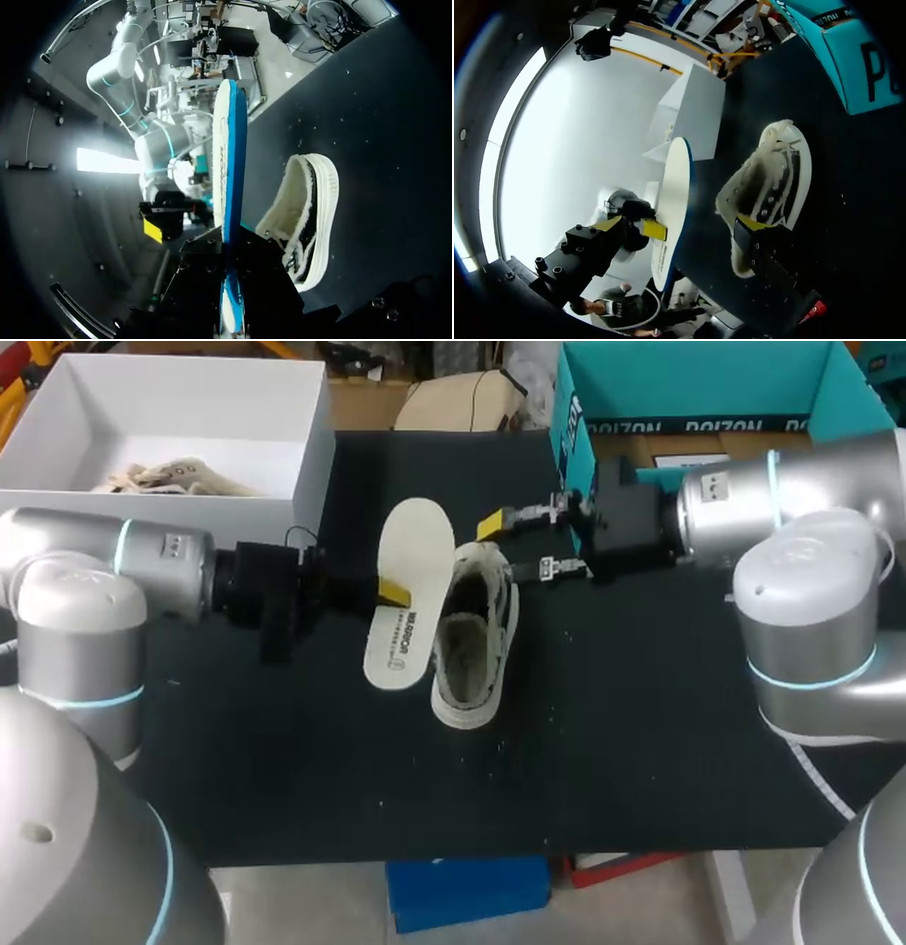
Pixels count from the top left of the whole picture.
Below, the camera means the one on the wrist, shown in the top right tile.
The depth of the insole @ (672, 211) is 0.191 metres.
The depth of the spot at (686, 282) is 1.327 metres.
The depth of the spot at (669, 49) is 1.600 metres.
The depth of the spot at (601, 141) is 1.381 metres.
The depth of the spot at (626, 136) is 1.484 metres.
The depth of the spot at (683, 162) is 0.182 metres.
